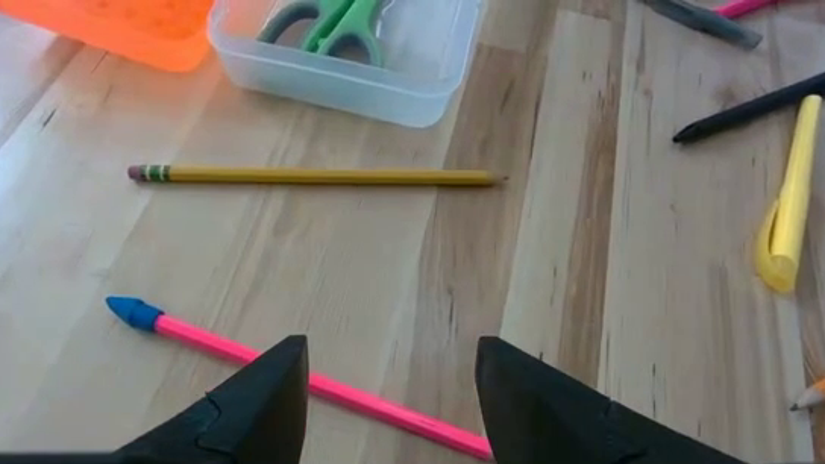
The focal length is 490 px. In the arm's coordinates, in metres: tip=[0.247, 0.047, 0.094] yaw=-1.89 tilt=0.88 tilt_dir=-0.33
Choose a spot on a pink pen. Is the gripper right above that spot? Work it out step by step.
Pink pen: pixel (144, 317)
Going straight down, the gripper lands at: (378, 451)
Offset right in the image ≈ -0.098 m
Offset up in the image ≈ 0.051 m
Image right, in the arm's axes = (cos(yaw), sin(yaw)) = (cos(-1.89), sin(-1.89)) = (-0.314, -0.949)
Image up, in the arm's axes = (-sin(yaw), cos(yaw)) = (0.949, -0.314)
Move = offset right · image right + offset up · image up = -0.098 · (-0.314, -0.949) + 0.051 · (0.949, -0.314) = (0.079, 0.077) m
Target = tip + move = (0.247, 0.047) + (0.079, 0.077) = (0.326, 0.124) m
Length of the move = √(0.079² + 0.077²) = 0.110 m
Lined up (within 0.02 m)? 0.110 ≥ 0.02, so no
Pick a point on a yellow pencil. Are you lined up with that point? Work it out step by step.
Yellow pencil: pixel (144, 173)
Going straight down, the gripper lands at: (378, 451)
Offset right in the image ≈ -0.114 m
Offset up in the image ≈ 0.130 m
Image right, in the arm's axes = (cos(yaw), sin(yaw)) = (cos(-1.89), sin(-1.89)) = (-0.314, -0.949)
Image up, in the arm's axes = (-sin(yaw), cos(yaw)) = (0.949, -0.314)
Move = offset right · image right + offset up · image up = -0.114 · (-0.314, -0.949) + 0.130 · (0.949, -0.314) = (0.159, 0.067) m
Target = tip + move = (0.247, 0.047) + (0.159, 0.067) = (0.406, 0.114) m
Length of the move = √(0.159² + 0.067²) = 0.173 m
Lined up (within 0.02 m)? 0.173 ≥ 0.02, so no
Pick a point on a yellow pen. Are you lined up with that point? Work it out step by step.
Yellow pen: pixel (784, 225)
Going straight down, the gripper lands at: (378, 451)
Offset right in the image ≈ 0.199 m
Offset up in the image ≈ 0.104 m
Image right, in the arm's axes = (cos(yaw), sin(yaw)) = (cos(-1.89), sin(-1.89)) = (-0.314, -0.949)
Image up, in the arm's axes = (-sin(yaw), cos(yaw)) = (0.949, -0.314)
Move = offset right · image right + offset up · image up = 0.199 · (-0.314, -0.949) + 0.104 · (0.949, -0.314) = (0.036, -0.222) m
Target = tip + move = (0.247, 0.047) + (0.036, -0.222) = (0.283, -0.175) m
Length of the move = √(0.036² + (-0.222)²) = 0.225 m
Lined up (within 0.02 m)? 0.225 ≥ 0.02, so no
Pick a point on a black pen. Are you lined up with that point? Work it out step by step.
Black pen: pixel (740, 114)
Going straight down, the gripper lands at: (378, 451)
Offset right in the image ≈ 0.205 m
Offset up in the image ≈ 0.178 m
Image right, in the arm's axes = (cos(yaw), sin(yaw)) = (cos(-1.89), sin(-1.89)) = (-0.314, -0.949)
Image up, in the arm's axes = (-sin(yaw), cos(yaw)) = (0.949, -0.314)
Move = offset right · image right + offset up · image up = 0.205 · (-0.314, -0.949) + 0.178 · (0.949, -0.314) = (0.105, -0.250) m
Target = tip + move = (0.247, 0.047) + (0.105, -0.250) = (0.352, -0.203) m
Length of the move = √(0.105² + (-0.250)²) = 0.271 m
Lined up (within 0.02 m)? 0.271 ≥ 0.02, so no
